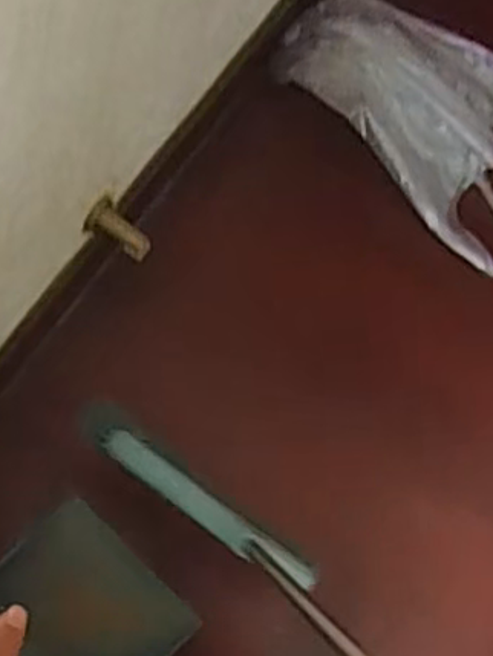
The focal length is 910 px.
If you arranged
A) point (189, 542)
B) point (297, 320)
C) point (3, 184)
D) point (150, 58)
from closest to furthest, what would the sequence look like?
point (3, 184)
point (150, 58)
point (189, 542)
point (297, 320)

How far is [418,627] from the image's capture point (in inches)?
47.72

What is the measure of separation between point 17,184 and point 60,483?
46.8 centimetres

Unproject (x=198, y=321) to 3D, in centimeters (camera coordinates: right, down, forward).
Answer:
(-6.7, -0.4, 125.7)

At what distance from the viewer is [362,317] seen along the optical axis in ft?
4.21

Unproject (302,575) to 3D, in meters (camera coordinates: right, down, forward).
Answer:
(0.059, 0.257, 0.918)

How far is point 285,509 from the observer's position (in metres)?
1.24

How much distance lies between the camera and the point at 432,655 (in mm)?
1203

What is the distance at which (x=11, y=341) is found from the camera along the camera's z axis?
1.13 metres

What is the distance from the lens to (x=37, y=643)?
0.98m

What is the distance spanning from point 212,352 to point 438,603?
0.47m

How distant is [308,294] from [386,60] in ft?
1.06

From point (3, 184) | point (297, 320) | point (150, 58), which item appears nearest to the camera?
point (3, 184)

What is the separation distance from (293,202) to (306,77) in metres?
0.17

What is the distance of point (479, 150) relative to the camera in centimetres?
133.5

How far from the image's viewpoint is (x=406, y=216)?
1.29m

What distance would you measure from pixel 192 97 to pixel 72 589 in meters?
0.61

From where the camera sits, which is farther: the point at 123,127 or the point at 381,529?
the point at 381,529

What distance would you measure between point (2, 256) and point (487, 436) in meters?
0.70

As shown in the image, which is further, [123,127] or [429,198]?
[429,198]

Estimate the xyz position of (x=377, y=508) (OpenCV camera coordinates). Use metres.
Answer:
(0.182, 0.252, 1.245)

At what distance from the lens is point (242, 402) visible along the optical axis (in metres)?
1.26
